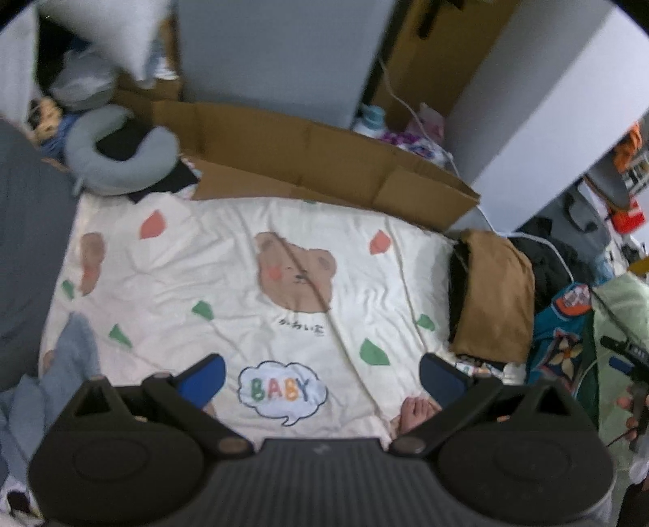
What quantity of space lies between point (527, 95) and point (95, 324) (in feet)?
3.159

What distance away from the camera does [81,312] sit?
490mm

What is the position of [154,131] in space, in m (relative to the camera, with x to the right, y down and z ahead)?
(-0.387, -0.360, 0.562)

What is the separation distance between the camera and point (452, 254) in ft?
2.329

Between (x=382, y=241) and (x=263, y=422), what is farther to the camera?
(x=382, y=241)

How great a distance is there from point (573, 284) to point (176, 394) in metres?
0.811

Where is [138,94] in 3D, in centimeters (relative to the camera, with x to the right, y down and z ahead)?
(-42.0, -44.4, 50.1)

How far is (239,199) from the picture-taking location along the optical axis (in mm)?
681

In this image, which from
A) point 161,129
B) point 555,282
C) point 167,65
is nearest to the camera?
point 167,65

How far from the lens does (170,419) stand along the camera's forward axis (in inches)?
2.81

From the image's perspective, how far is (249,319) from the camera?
57.3cm

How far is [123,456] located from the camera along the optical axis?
0.157ft

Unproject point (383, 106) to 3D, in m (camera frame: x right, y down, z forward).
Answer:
(0.163, -0.464, 0.670)

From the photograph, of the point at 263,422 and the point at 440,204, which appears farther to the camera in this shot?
the point at 440,204

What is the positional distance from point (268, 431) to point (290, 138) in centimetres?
61.4

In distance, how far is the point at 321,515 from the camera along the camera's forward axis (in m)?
0.040

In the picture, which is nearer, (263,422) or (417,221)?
(263,422)

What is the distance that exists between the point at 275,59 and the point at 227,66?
0.114m

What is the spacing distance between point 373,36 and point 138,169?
54.0 cm

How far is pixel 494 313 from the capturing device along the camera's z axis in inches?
23.64

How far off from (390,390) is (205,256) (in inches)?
18.35

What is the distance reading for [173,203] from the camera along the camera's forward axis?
604 mm

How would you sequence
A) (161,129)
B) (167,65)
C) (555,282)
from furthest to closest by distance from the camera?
1. (555,282)
2. (161,129)
3. (167,65)
